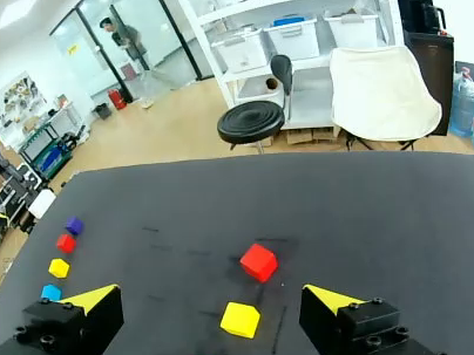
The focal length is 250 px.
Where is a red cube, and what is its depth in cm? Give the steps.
Pixel: (257, 263)
Edge pixels: (248, 274), (271, 250)
Size in pixels = sqrt((271 - 248)^2 + (274 - 250)^2) = 33 px
True size ≈ 3.8 cm
Distance from the camera = focal length * true size / size in pixels = 250 * 3.8 / 33 = 28.8 cm
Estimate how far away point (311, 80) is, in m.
1.775
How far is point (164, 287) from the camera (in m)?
0.335
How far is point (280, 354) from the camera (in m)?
0.219
